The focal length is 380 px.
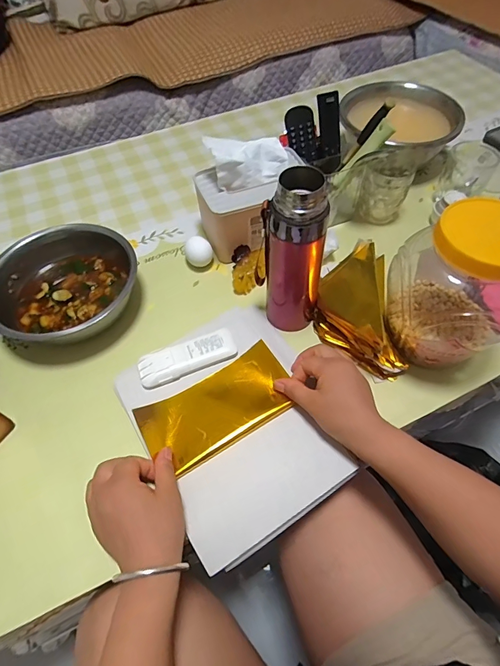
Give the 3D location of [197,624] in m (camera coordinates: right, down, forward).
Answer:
(-0.053, 0.296, 0.383)

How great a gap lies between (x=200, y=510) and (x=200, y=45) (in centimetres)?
139.4

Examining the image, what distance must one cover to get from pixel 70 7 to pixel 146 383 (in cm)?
148.6

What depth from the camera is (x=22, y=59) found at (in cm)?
116.0

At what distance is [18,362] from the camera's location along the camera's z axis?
1.674ft

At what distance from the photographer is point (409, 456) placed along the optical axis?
1.198 feet

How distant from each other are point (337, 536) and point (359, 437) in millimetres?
146

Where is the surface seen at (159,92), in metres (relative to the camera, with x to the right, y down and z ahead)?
(-0.278, -0.736, 1.154)

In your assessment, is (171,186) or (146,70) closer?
(171,186)

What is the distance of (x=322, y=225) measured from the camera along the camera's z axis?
397 mm

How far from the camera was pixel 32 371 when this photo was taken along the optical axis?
1.648 feet

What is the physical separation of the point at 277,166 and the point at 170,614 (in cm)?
55.5

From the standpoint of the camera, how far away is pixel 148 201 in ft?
2.30

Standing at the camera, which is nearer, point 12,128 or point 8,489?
point 8,489

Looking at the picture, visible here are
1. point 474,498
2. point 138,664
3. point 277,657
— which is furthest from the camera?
point 277,657

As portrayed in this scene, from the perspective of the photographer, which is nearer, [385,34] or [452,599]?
[452,599]

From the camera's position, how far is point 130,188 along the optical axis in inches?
28.30

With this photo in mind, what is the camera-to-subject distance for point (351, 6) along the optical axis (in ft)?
4.37

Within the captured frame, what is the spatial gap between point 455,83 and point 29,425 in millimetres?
1103

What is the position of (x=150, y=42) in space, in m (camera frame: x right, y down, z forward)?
(-0.323, -0.941, 1.221)

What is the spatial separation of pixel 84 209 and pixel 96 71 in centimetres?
70.6

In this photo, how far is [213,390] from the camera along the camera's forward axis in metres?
0.47

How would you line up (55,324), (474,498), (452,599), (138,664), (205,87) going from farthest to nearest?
(205,87) > (55,324) > (452,599) > (474,498) > (138,664)
